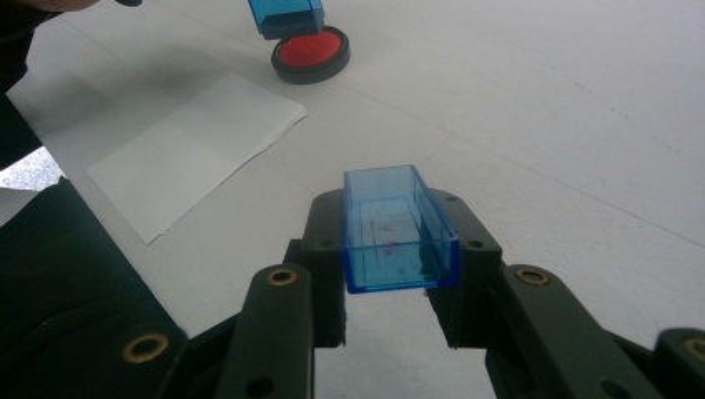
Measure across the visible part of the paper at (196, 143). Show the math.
Actual size ≈ 14.4 cm
Opposite edges: (118, 207), (262, 90)
Size in pixels = sqrt((262 - 118)^2 + (207 - 90)^2) = 186 px
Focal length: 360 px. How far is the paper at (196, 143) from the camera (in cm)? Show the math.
Distance = focal length * actual size / size in pixels = 360 * 14.4 / 186 = 27.9 cm
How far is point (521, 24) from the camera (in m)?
0.301
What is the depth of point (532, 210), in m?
0.200
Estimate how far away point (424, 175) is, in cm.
22.7
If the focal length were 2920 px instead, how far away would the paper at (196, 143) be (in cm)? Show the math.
Distance = focal length * actual size / size in pixels = 2920 * 14.4 / 186 = 226.1 cm
